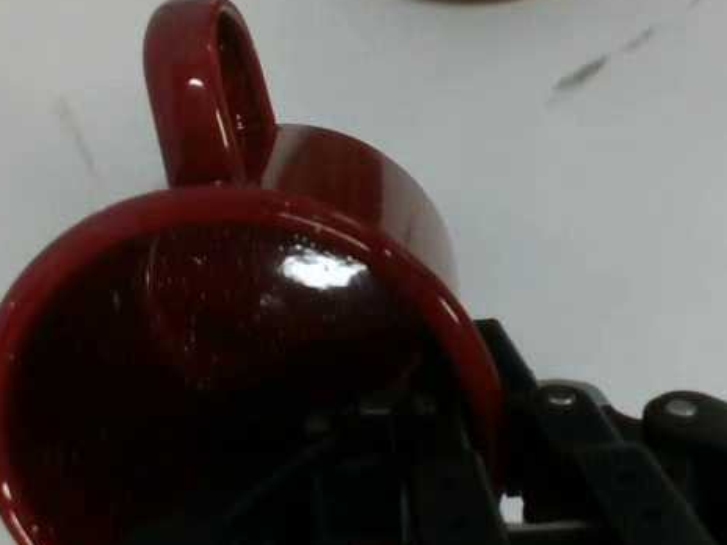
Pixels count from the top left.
The spot at pixel (32,129) or the spot at pixel (44,434): which one is nearer the camera?
Options: the spot at pixel (32,129) | the spot at pixel (44,434)
=> the spot at pixel (44,434)
Estimate the camera's range to the spot at pixel (538,267).
Options: 190 mm | 706 mm | 98 mm | 366 mm
=> 366 mm
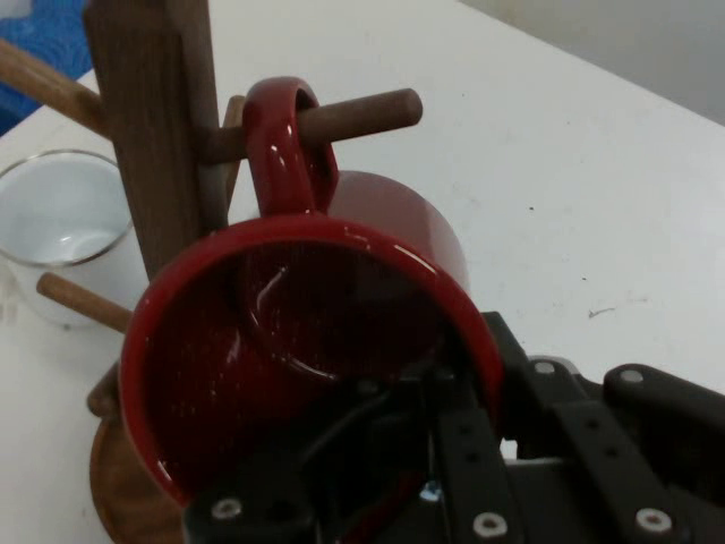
The spot at pixel (377,240) or the spot at pixel (242,173): which one is nearer the camera?
Options: the spot at pixel (377,240) | the spot at pixel (242,173)
=> the spot at pixel (377,240)
Estimate the camera's range to the spot at pixel (688,253).
Options: 1152 mm | 532 mm | 245 mm | 113 mm
=> 532 mm
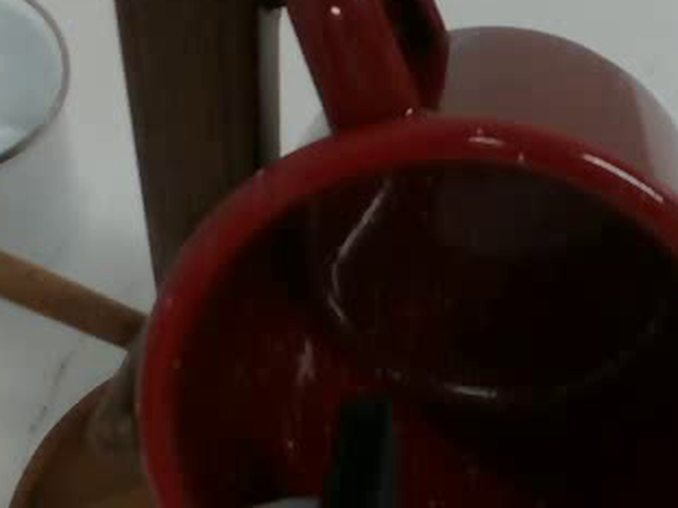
Estimate the camera's range to the spot at pixel (360,79).
Options: 413 mm | 87 mm | 190 mm | 40 mm
=> 190 mm
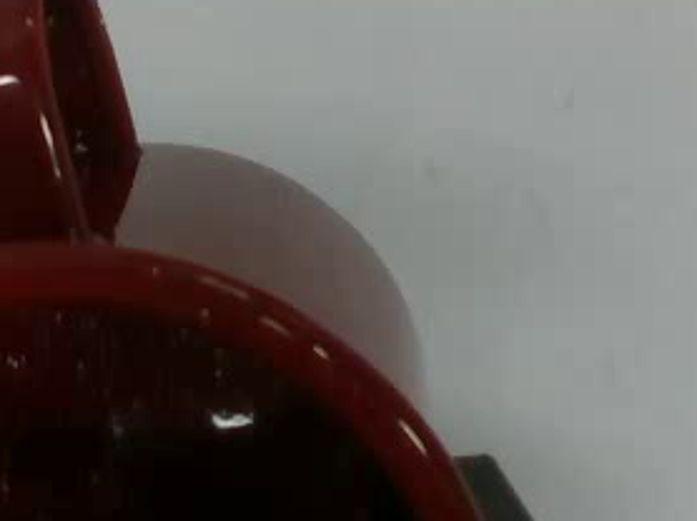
Estimate the camera's range to the spot at pixel (124,371).
Options: 214 mm | 533 mm | 338 mm
=> 214 mm
